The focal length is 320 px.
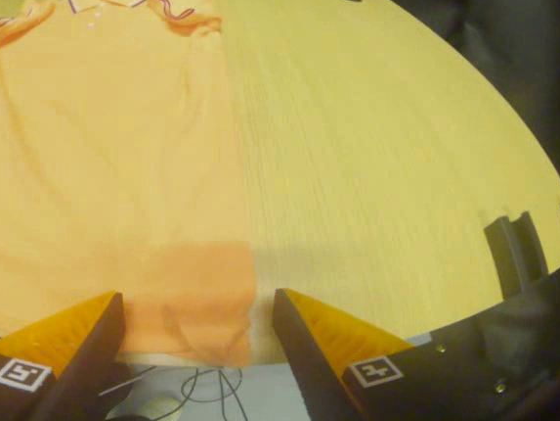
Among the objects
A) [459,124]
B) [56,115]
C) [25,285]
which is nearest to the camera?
[25,285]

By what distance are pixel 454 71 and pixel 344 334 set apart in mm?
468

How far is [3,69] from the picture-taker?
21.2 centimetres

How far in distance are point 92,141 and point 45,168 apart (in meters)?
0.044

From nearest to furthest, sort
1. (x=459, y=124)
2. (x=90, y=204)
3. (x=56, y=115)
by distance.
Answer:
1. (x=90, y=204)
2. (x=56, y=115)
3. (x=459, y=124)

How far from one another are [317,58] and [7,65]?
0.370 meters

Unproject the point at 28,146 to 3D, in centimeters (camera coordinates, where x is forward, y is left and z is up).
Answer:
(17.7, 18.9, 5.0)

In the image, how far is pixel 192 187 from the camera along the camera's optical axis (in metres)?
0.197

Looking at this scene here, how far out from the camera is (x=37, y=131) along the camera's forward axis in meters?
0.187

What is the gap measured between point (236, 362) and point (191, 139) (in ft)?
0.566

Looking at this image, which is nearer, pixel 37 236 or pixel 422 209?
pixel 37 236

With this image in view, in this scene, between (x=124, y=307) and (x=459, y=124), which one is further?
(x=459, y=124)

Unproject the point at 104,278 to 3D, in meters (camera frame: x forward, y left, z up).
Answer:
(0.153, 0.095, -0.047)

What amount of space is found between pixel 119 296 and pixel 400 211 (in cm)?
19.5

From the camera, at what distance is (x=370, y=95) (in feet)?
0.978

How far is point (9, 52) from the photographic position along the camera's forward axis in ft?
0.752

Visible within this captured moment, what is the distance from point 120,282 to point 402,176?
0.220m

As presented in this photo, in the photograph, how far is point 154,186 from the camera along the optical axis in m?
0.191

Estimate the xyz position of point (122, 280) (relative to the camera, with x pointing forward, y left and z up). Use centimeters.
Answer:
(15.6, 8.4, -4.7)

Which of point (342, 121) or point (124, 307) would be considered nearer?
point (124, 307)

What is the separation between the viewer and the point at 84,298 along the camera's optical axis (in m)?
0.143

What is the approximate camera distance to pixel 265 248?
7.35 inches

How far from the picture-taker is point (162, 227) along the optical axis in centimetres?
17.8
